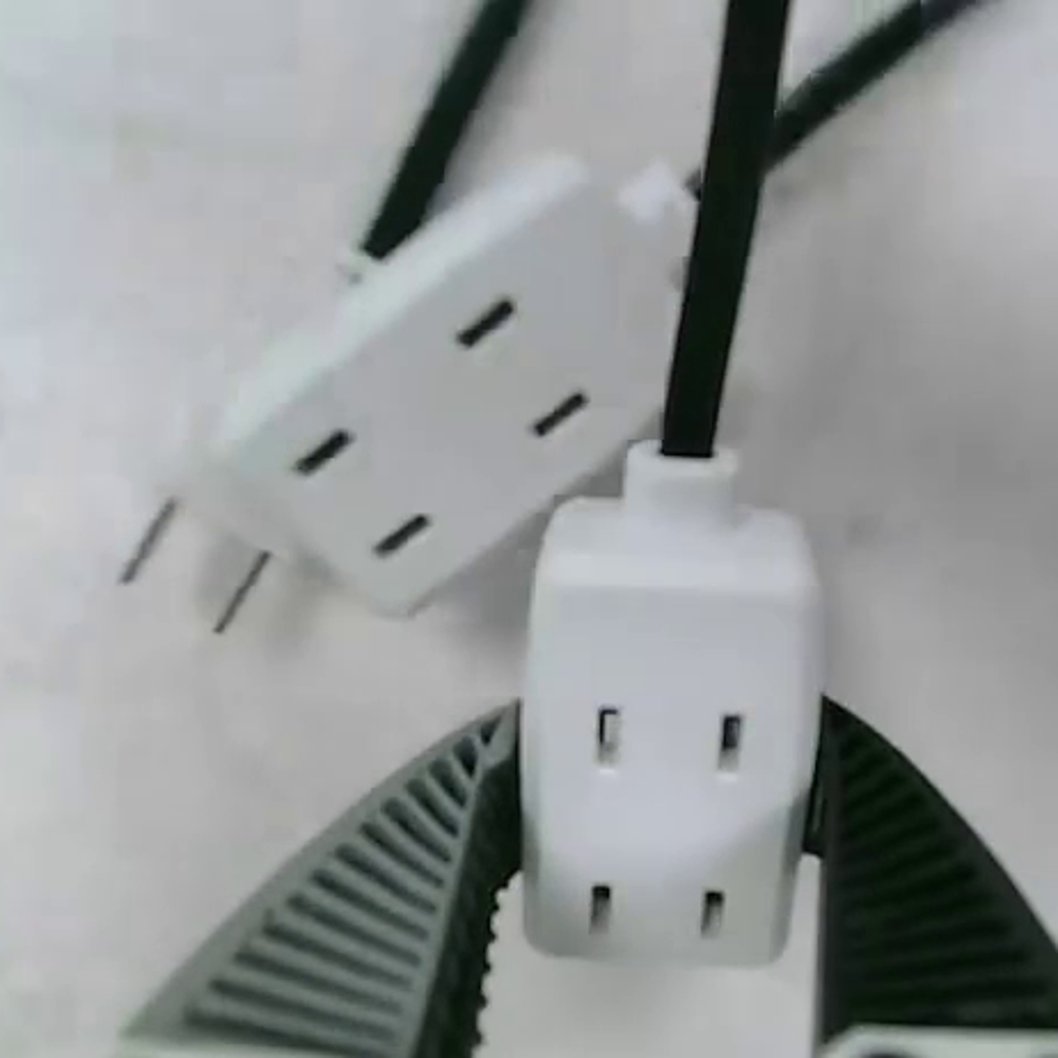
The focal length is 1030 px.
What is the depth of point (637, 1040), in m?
0.17
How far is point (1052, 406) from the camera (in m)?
0.13
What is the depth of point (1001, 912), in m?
0.09
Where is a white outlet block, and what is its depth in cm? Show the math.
Location: (672, 759)
Endpoints: (659, 960), (682, 459)
Span in the image = √((682 - 659)² + (960 - 459)²) = 502 px
Physical span ≈ 5.4 cm
Distance = focal length · physical span / span in the image = 1030 · 5.4 / 502 = 11.1 cm
